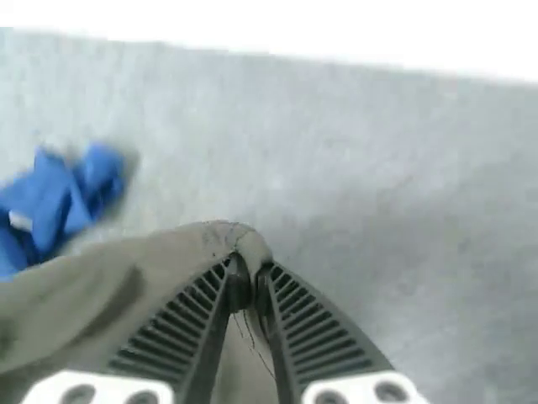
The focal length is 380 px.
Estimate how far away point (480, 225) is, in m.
0.301
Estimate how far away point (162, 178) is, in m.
0.357
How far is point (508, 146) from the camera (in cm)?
31.8
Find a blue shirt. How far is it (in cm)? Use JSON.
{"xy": [55, 199], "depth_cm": 30.7}
